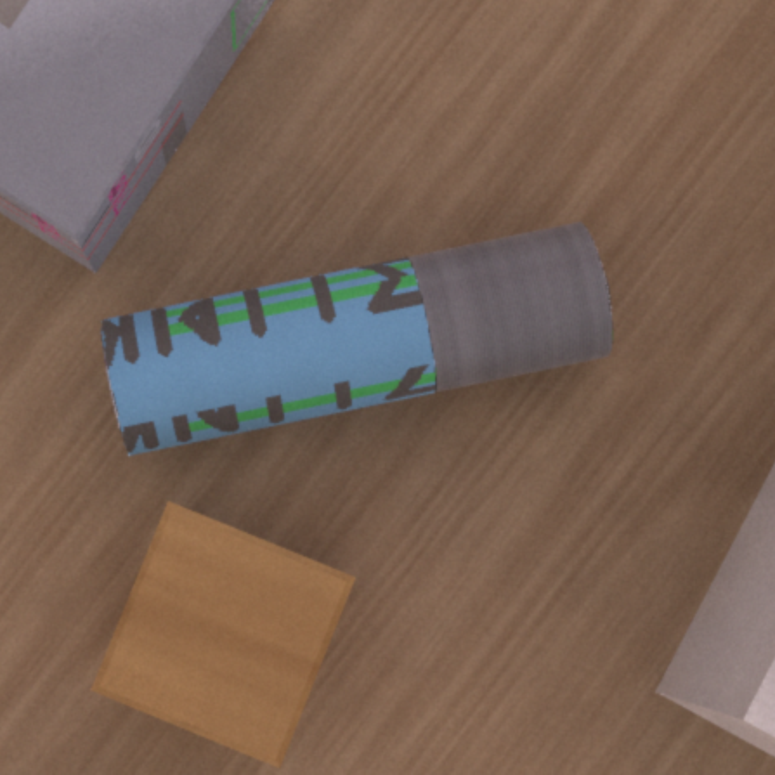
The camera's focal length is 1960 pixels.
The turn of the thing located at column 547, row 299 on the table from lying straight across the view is 12°.
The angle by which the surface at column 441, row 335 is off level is 18°.
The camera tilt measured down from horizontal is 84°.
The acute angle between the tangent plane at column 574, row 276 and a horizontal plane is 8°.
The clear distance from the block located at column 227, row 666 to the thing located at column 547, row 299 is 0.7 cm.
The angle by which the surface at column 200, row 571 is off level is 0°.
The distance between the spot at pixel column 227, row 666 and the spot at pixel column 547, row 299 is 6.2 cm.
